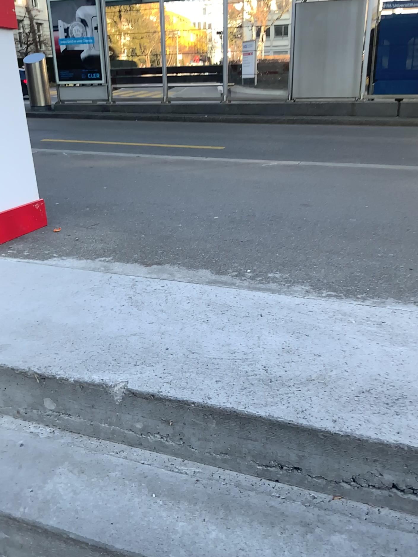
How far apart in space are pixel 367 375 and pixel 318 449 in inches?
10.0

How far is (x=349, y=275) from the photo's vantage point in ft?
6.02

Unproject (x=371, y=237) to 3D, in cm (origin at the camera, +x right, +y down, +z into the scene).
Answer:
(78, -20, 228)

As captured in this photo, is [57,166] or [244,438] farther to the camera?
[57,166]

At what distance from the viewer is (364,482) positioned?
3.41 ft

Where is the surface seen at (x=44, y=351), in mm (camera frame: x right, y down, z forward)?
(-466, 206, 1342)

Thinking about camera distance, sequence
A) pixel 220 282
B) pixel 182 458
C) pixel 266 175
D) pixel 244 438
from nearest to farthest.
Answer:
pixel 244 438 → pixel 182 458 → pixel 220 282 → pixel 266 175

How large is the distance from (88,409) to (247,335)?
1.59 feet

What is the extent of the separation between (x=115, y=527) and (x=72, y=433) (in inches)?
13.1

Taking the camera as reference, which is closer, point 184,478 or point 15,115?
point 184,478

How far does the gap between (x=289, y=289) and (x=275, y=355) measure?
0.48 meters

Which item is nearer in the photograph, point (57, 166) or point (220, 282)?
point (220, 282)

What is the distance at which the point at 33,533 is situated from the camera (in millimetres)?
1062

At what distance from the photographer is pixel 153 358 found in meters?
1.29

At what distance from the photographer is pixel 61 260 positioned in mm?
2029

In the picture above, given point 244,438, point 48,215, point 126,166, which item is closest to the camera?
point 244,438

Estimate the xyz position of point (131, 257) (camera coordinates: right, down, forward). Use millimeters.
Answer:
(-336, -89, 2037)

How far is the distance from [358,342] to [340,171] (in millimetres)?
2861

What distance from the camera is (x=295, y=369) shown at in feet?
4.05

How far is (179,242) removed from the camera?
7.33 ft

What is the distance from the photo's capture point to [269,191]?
128 inches

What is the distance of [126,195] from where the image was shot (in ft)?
10.4

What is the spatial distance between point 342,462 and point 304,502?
4.8 inches
